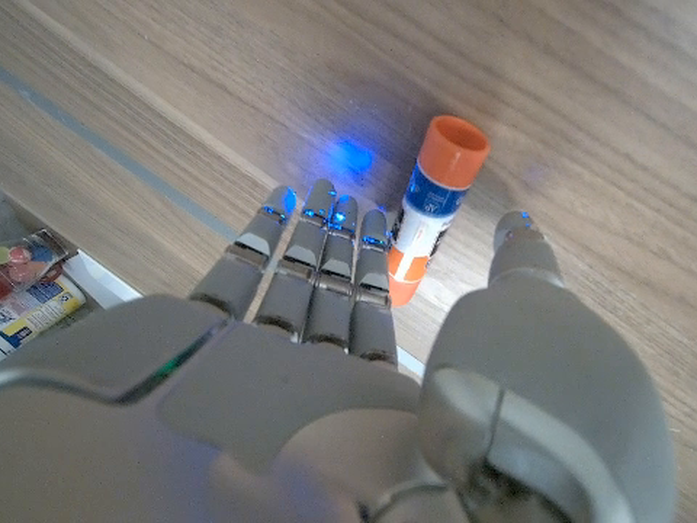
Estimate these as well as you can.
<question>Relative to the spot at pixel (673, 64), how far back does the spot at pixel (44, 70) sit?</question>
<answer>20.0 centimeters</answer>
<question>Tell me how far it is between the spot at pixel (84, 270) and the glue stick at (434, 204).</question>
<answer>91.2 centimeters</answer>
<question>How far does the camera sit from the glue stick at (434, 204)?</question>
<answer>14.1 centimeters</answer>
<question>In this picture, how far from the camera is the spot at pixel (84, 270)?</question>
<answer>80.5 centimeters</answer>
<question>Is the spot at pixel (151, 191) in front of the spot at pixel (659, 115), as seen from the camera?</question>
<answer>No</answer>
